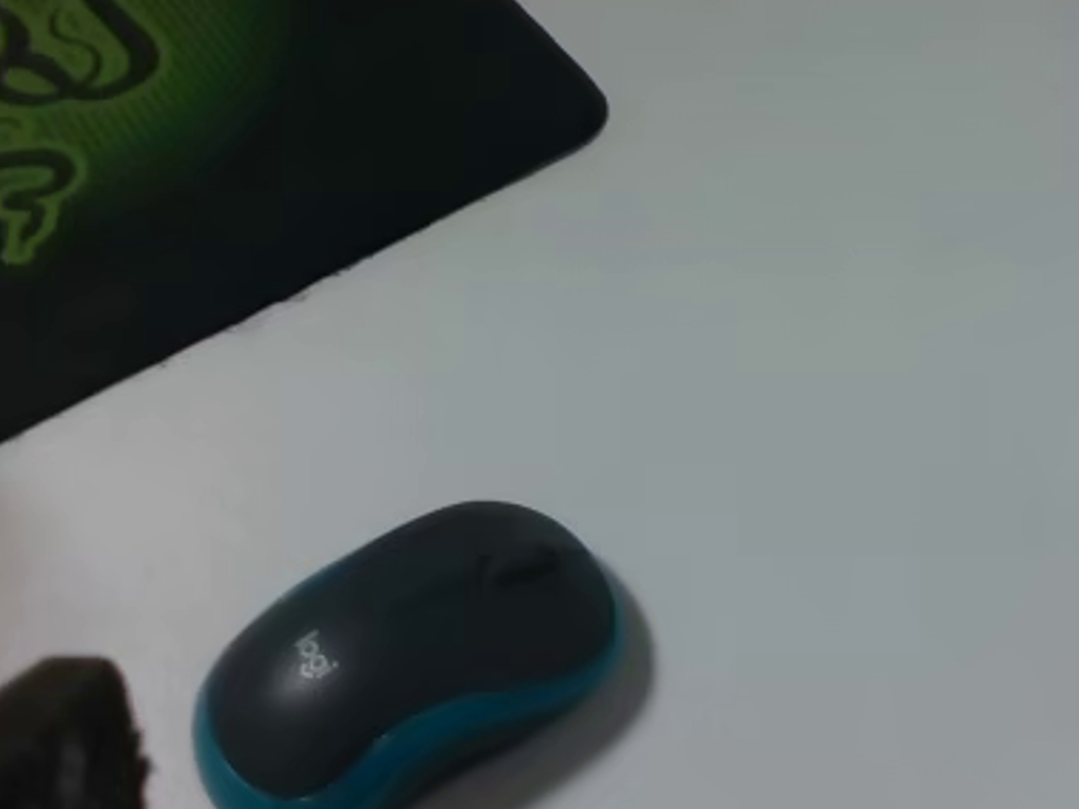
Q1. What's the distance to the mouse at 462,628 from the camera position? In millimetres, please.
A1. I'd estimate 378 millimetres.

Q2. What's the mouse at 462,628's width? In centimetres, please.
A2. Around 5.6 centimetres across.

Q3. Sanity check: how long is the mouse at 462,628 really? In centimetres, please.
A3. It's 9.6 centimetres long.

